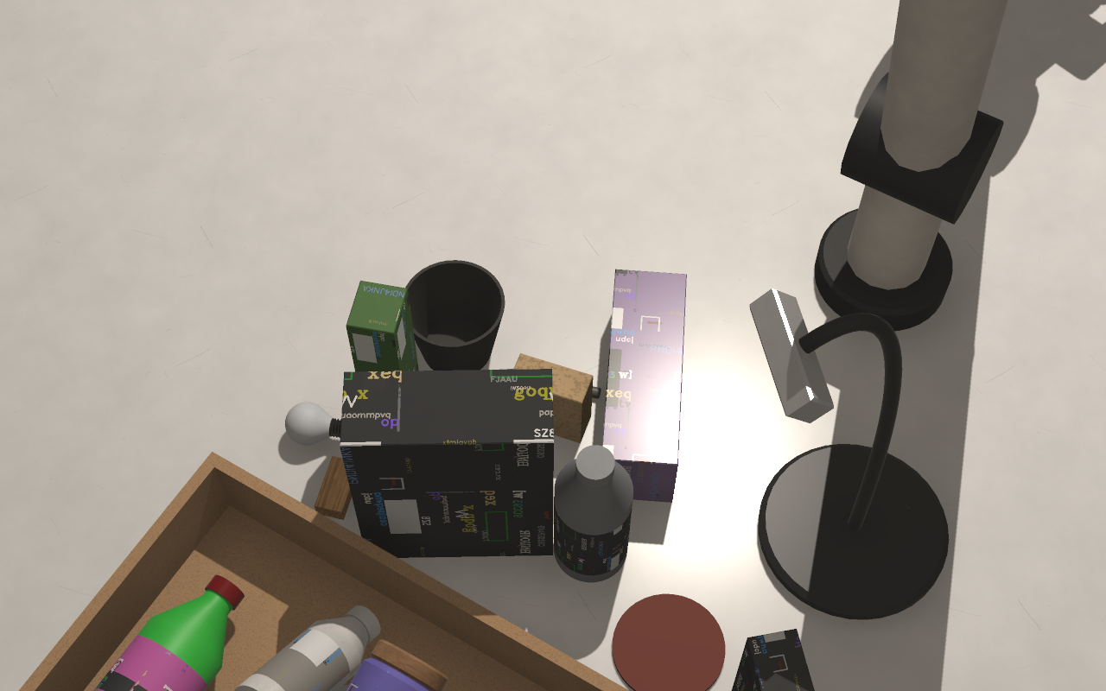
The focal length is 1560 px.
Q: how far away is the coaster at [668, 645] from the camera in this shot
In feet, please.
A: 4.2
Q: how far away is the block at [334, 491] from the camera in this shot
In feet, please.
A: 4.4
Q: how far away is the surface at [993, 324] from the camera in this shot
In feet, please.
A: 4.8
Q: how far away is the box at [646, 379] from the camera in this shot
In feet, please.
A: 4.4
